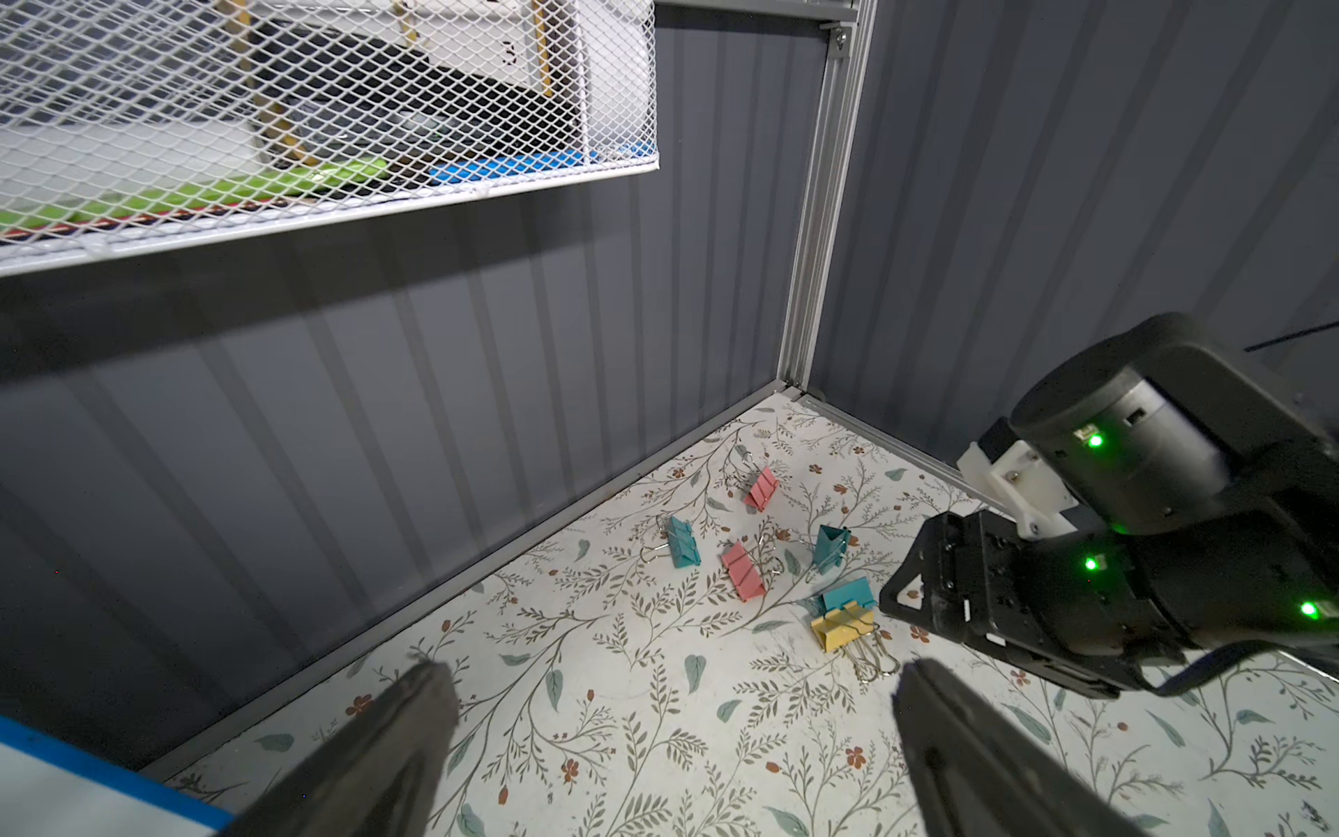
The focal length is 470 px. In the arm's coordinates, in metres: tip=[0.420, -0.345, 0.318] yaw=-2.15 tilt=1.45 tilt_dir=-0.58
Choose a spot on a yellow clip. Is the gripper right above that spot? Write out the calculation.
Yellow clip: pixel (841, 627)
Spot straight below the gripper: below the picture
Gap right in the picture ≈ 0.138 m
Gap up in the picture ≈ 0.192 m
Picture right, in the arm's axes = (cos(yaw), sin(yaw)) = (cos(-2.15), sin(-2.15)) = (-0.547, -0.837)
Picture up, in the arm's axes = (-sin(yaw), cos(yaw)) = (0.837, -0.547)
Move = gap right × picture right + gap up × picture up = 0.138 × (-0.547, -0.837) + 0.192 × (0.837, -0.547) = (0.085, -0.221) m
New position = tip + move = (0.420, -0.345) + (0.085, -0.221) = (0.505, -0.566) m
Distance to move = √(0.085² + (-0.221)²) = 0.237 m
Lined up (within 0.02 m)? 0.237 ≥ 0.02, so no
